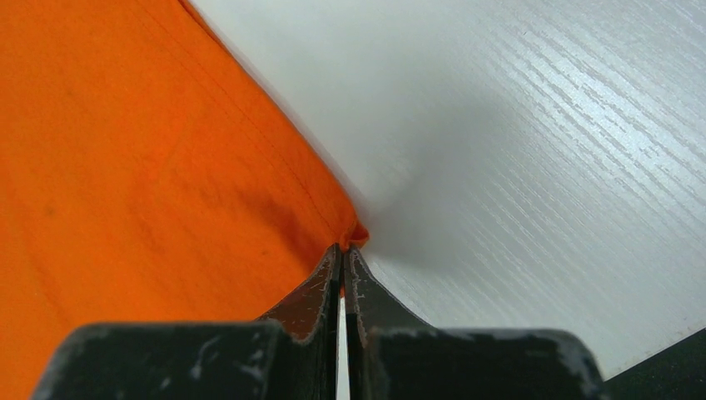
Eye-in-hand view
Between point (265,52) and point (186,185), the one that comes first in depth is point (265,52).
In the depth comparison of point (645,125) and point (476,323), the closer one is point (645,125).
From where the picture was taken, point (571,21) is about 11.1 cm away.
